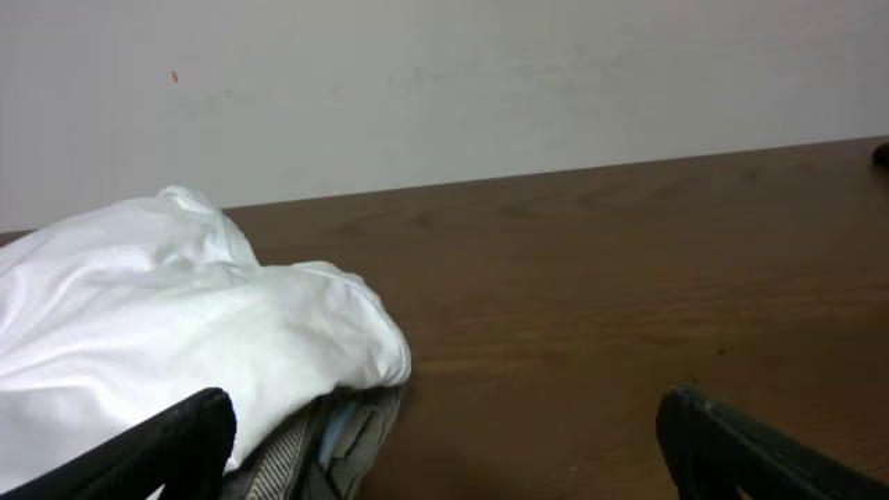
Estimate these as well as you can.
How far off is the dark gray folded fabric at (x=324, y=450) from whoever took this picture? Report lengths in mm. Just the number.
247
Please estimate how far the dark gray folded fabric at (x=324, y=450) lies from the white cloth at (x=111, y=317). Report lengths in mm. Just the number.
128
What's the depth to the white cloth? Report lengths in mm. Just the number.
222
